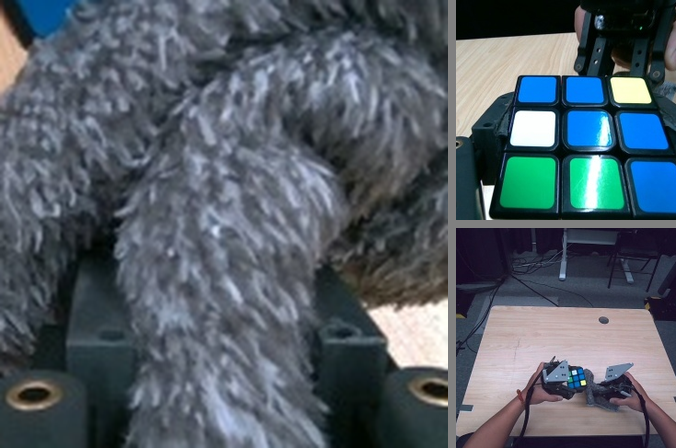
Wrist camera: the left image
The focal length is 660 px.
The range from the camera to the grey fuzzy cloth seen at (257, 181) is 3.0 inches.
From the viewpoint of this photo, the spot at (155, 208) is 3.1 inches away.
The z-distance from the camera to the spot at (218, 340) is 2.8 inches.
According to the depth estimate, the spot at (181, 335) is 2.8 inches from the camera.
